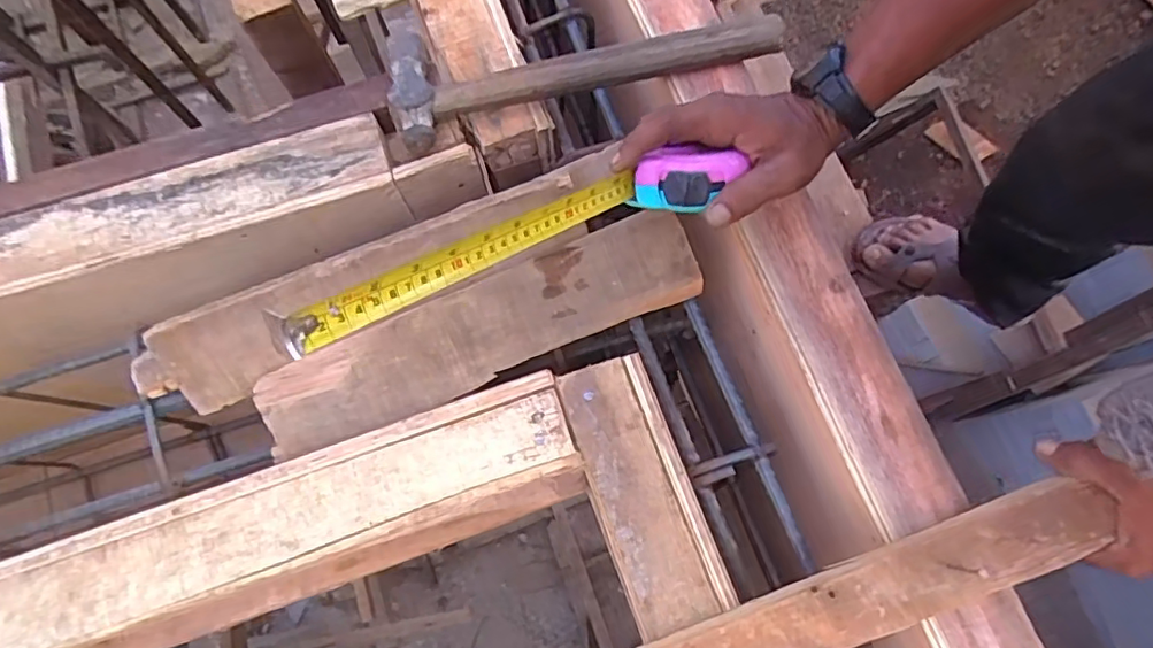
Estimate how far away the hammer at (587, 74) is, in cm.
53.6
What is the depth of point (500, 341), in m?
0.499
